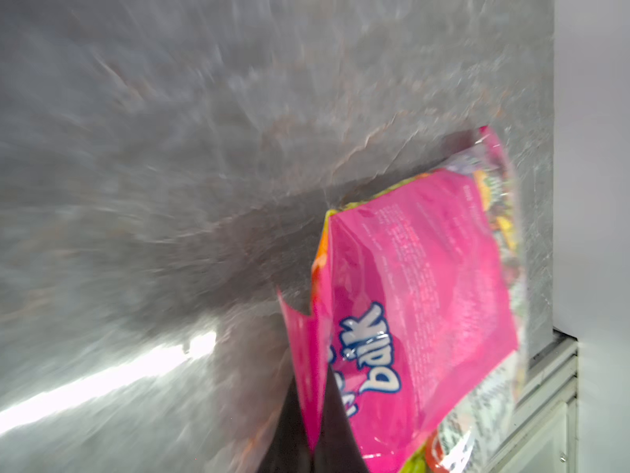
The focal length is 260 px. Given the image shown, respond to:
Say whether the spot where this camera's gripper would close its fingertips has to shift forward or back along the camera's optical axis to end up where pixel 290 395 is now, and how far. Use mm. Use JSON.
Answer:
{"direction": "back", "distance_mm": 18}

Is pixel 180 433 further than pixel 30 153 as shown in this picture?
Yes

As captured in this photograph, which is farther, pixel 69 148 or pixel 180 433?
pixel 180 433

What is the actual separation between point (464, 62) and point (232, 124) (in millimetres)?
190

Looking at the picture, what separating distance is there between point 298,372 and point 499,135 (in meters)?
0.263

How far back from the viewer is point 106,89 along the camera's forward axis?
0.107m

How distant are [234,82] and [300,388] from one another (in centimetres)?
13.0

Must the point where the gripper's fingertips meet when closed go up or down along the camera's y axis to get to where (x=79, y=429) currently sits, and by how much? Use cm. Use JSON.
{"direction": "down", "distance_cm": 3.0}

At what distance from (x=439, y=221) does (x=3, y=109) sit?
20.3cm

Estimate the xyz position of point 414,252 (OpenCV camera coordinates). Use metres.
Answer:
(0.053, 0.008, 0.144)

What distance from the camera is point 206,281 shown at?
0.133m

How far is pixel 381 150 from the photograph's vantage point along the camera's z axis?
0.585 ft

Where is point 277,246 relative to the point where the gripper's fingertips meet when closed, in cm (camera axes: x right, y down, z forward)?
(-2.0, -4.4, 5.3)

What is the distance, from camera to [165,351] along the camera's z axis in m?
0.128

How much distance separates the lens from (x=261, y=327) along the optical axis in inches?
5.87

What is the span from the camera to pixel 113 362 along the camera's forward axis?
11.8 centimetres

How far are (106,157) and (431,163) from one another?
20.0 cm

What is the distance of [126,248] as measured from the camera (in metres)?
0.116

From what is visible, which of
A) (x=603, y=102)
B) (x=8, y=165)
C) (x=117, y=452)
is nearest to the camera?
(x=8, y=165)

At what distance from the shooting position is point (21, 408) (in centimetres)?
10.5

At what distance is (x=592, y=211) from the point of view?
0.295m

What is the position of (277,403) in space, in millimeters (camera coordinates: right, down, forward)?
(-22, 92, 159)

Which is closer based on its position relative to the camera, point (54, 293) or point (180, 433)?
point (54, 293)

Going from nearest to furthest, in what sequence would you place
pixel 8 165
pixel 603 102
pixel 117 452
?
pixel 8 165, pixel 117 452, pixel 603 102

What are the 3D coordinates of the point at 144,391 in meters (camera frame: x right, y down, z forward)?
(-0.081, 0.068, 0.125)

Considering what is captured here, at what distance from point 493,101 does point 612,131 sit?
0.485 feet

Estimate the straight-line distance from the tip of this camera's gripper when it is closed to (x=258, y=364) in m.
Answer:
0.065
